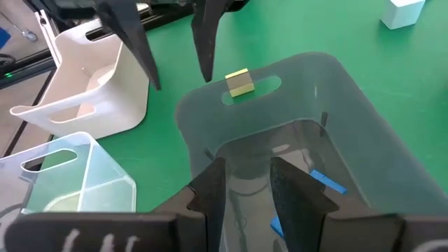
Input: Gripper aimed at the small yellow cube at [240, 82], within 10 millimeters?
a: Yes b: No
Output: b
Input: So how far away from us is the small yellow cube at [240, 82] in this picture?
a: 195 millimeters b: 105 millimeters
Output: a
